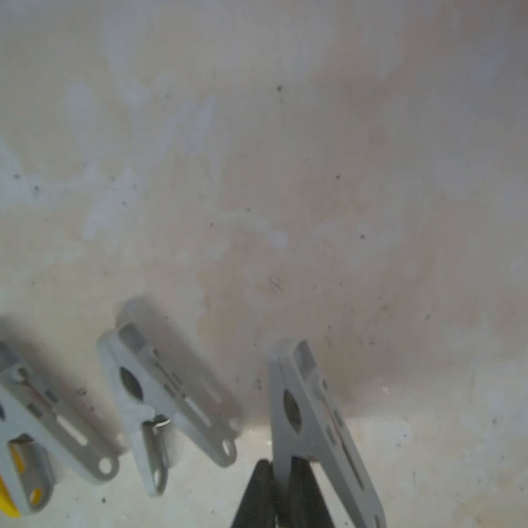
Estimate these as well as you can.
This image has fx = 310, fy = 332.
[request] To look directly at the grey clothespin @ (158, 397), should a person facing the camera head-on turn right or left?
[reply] Right.
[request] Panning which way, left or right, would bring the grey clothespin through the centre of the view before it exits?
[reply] Left.
